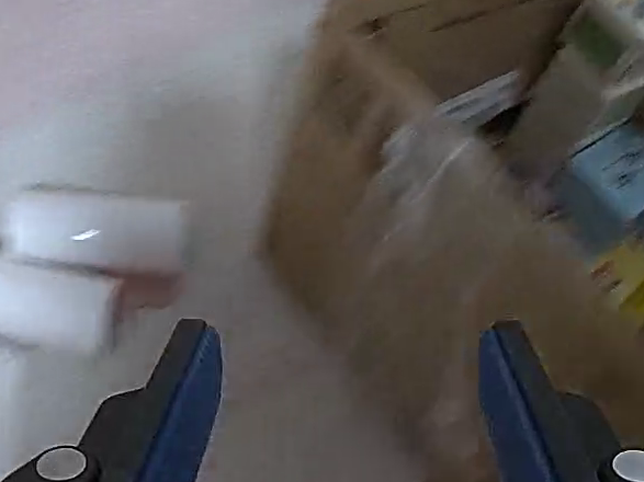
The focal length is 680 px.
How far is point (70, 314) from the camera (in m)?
0.319
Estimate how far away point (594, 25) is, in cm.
40.2
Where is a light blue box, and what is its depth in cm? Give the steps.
Location: (620, 174)
Edges: (577, 152), (642, 215)
Size in pixels = √((642 − 577)² + (215 − 152)²) = 91 px
True size ≈ 6.2 cm
Distance = focal length × true size ÷ size in pixels = 680 × 6.2 ÷ 91 = 46.3 cm
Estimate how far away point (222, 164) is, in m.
0.452
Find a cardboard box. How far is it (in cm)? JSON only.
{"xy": [400, 229], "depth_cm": 28.5}
